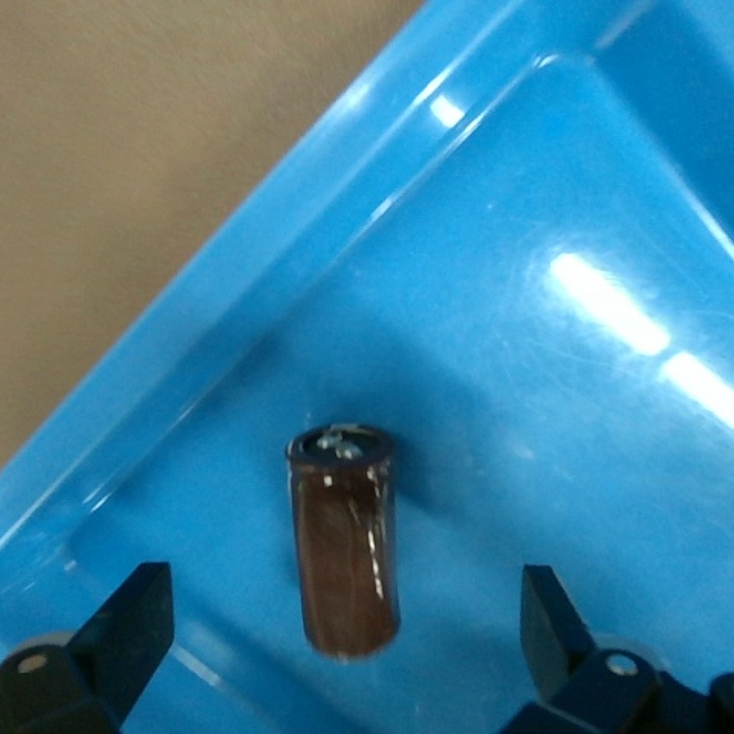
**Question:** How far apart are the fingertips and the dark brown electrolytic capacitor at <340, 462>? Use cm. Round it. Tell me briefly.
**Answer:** Measured from the fingertips, the dark brown electrolytic capacitor at <340, 462> is 5 cm away.

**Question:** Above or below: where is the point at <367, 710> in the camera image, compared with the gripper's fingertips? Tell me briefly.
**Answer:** In the camera image, the point at <367, 710> is below the gripper's fingertips.

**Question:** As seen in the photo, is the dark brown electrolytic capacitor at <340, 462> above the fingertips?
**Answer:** Yes.

